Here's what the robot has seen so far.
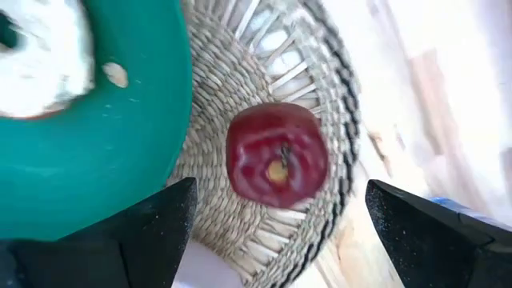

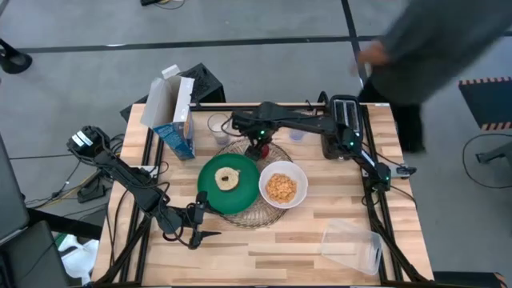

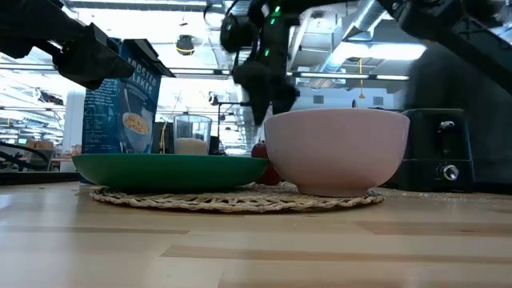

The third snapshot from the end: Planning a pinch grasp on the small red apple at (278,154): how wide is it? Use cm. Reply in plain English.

Close to 5.2 centimeters.

